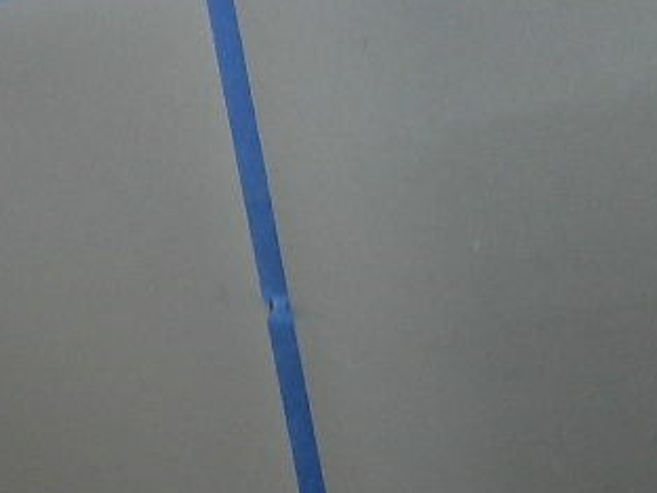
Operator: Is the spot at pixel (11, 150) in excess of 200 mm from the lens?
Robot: Yes.
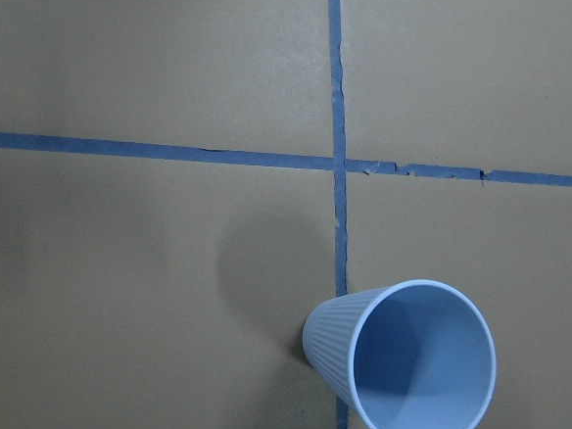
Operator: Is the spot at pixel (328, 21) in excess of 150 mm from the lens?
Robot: Yes.
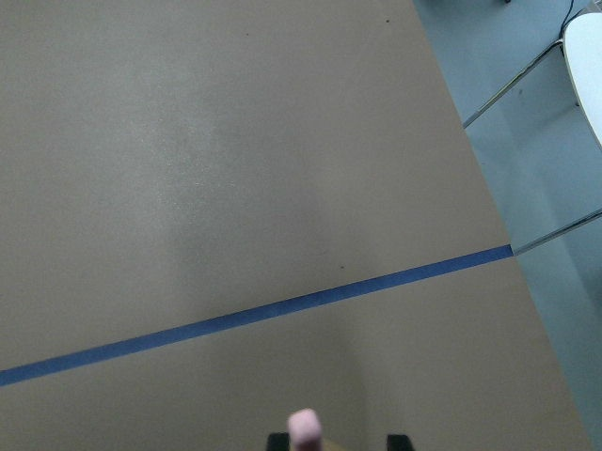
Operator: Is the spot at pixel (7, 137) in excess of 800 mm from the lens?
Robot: No.
